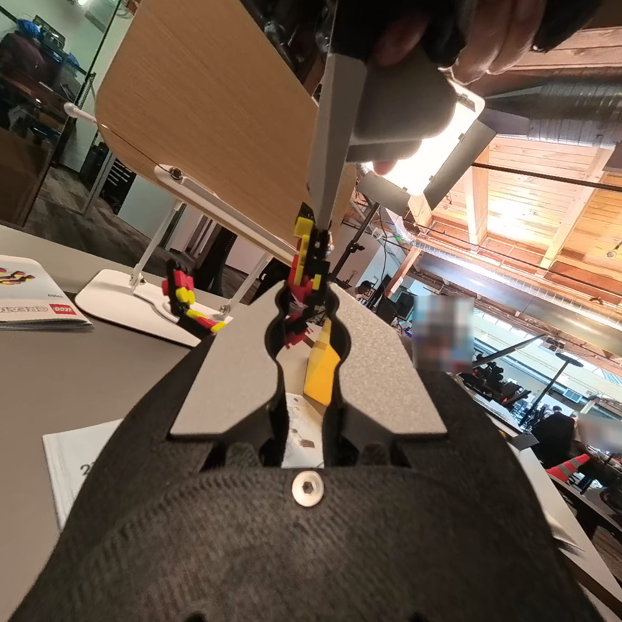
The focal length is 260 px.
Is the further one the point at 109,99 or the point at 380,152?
the point at 109,99

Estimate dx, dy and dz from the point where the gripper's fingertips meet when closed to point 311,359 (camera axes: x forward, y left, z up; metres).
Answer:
(0.328, -0.001, -0.104)

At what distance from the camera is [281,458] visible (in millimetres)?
218

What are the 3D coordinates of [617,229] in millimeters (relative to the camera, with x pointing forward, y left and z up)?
(3524, -4140, 1096)

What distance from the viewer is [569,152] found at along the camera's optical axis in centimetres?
290.7

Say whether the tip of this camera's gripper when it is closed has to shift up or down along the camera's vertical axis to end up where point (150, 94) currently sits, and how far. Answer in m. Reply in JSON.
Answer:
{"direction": "up", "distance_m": 0.201}

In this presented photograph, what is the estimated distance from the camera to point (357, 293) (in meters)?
4.659

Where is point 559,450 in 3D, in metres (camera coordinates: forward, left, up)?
(3.439, -3.281, -1.842)

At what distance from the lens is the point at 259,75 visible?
12.95 inches

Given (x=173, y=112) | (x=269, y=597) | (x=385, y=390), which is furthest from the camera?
(x=173, y=112)

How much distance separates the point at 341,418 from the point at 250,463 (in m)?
0.030

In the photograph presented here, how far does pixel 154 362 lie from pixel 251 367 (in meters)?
0.219

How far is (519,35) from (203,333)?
198 millimetres

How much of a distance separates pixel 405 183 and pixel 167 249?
12.609 ft

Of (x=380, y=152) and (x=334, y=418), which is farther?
(x=334, y=418)

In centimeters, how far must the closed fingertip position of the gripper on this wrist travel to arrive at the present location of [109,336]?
22.2

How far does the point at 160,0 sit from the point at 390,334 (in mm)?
388

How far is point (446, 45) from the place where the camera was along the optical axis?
10.2 cm

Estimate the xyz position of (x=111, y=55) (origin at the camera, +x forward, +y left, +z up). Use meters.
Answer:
(3.662, 2.803, 3.580)

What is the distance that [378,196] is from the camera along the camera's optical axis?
84.5cm

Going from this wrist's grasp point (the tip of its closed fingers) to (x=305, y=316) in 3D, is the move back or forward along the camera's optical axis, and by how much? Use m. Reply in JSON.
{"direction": "back", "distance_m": 0.021}

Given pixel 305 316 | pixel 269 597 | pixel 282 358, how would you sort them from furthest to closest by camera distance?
pixel 282 358 → pixel 305 316 → pixel 269 597

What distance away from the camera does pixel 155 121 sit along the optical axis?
0.874 feet

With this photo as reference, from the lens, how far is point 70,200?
10.909 feet

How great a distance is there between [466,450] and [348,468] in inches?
1.15

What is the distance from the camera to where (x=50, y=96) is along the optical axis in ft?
12.559

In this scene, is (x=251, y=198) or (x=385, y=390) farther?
(x=251, y=198)
